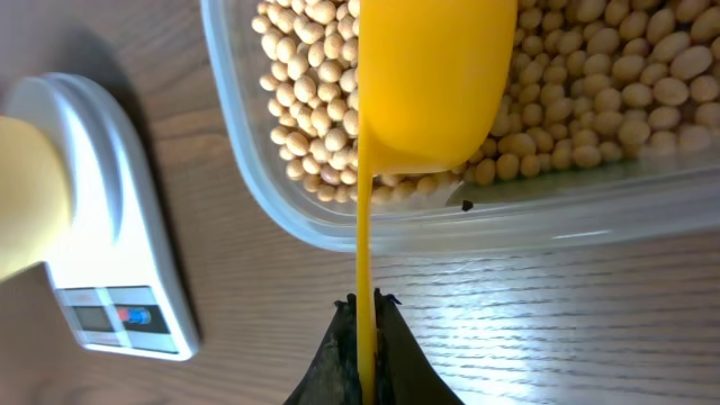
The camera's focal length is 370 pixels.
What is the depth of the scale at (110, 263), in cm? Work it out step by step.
Physical size ≈ 21.5 cm
Opposite edges: (55, 73), (137, 355)
Size in the image = √((137 − 55)² + (355 − 73)²) = 294 px
Depth = focal length × physical size ÷ size in the image = 370 × 21.5 ÷ 294 = 27.1 cm
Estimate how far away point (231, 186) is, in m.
0.225
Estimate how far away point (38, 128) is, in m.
0.241
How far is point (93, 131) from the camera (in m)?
0.229
